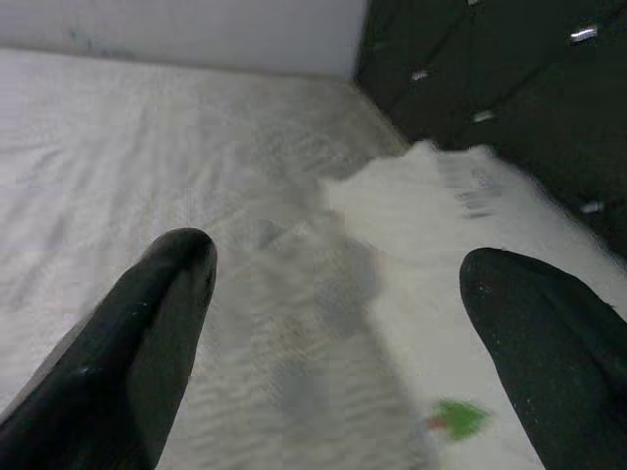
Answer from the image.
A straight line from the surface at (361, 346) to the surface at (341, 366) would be 0.04 m long.
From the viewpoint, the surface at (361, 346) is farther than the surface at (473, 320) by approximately 0.42 m.
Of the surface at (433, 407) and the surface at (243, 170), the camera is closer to the surface at (433, 407).
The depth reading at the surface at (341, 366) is 0.49 m.
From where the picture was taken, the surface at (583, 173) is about 0.57 m away.
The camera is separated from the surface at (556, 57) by 0.60 m.
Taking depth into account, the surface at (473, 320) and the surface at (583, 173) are 0.59 m apart.
